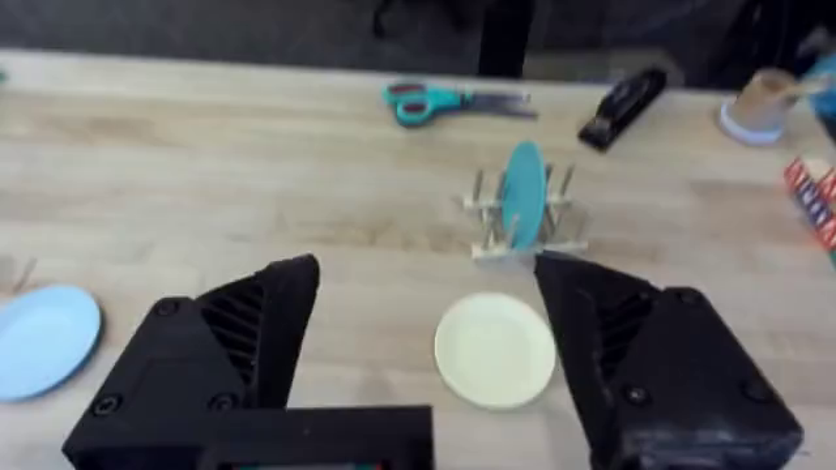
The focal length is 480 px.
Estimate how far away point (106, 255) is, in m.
0.522
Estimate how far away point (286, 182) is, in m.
0.586
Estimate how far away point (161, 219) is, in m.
0.551
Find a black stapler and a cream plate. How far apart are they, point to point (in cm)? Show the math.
Black stapler: at (625, 106), depth ≈ 60.0 cm
Cream plate: at (494, 351), depth ≈ 45.4 cm
Gap in the image plane ≈ 32.9 cm
Depth gap = 60.0 − 45.4 = 14.6 cm
Straight-line distance = √(gap in the image plane² + depth gap²) = √(32.9² + 14.6²) = 36.0 cm
